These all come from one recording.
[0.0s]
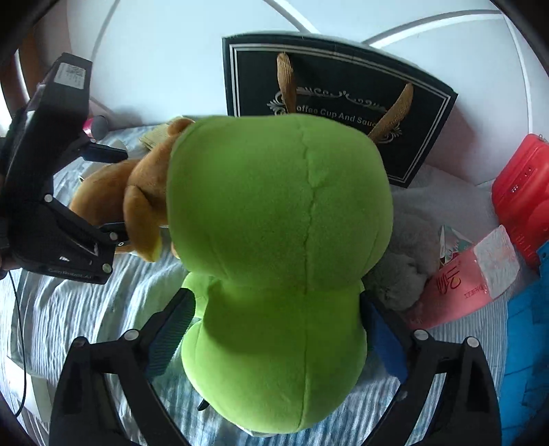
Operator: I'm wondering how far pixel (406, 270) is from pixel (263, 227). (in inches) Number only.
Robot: 5.1
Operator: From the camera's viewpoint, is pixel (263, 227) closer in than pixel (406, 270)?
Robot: Yes
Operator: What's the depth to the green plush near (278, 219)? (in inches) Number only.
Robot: 2.9
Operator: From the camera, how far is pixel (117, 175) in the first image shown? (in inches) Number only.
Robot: 5.8
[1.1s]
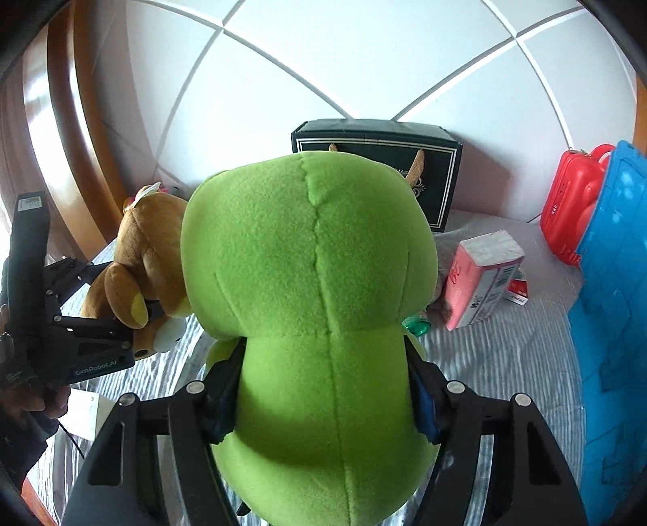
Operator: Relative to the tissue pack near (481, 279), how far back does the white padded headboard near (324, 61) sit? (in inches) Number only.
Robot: 4.7
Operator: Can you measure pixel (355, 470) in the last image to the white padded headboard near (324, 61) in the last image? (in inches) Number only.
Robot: 21.6
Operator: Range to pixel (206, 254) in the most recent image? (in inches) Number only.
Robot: 3.7
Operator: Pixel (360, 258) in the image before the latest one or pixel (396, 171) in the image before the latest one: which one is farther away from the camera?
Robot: pixel (396, 171) in the image before the latest one
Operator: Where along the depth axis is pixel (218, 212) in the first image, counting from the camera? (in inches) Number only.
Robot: 3.0
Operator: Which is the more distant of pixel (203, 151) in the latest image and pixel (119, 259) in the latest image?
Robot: pixel (203, 151) in the latest image
